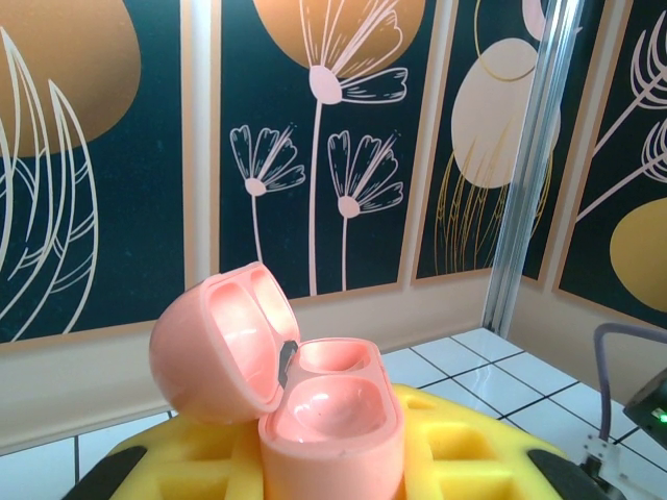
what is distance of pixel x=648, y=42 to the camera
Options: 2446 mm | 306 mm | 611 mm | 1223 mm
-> 611 mm
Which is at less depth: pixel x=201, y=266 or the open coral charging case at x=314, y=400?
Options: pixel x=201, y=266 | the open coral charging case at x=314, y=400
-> the open coral charging case at x=314, y=400
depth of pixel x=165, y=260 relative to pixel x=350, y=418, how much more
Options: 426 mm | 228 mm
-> 426 mm
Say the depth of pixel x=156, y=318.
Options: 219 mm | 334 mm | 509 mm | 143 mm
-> 509 mm
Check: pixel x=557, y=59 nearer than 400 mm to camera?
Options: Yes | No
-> No
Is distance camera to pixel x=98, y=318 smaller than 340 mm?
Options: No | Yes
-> No
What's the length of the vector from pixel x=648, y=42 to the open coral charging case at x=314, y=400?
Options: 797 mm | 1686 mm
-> 797 mm
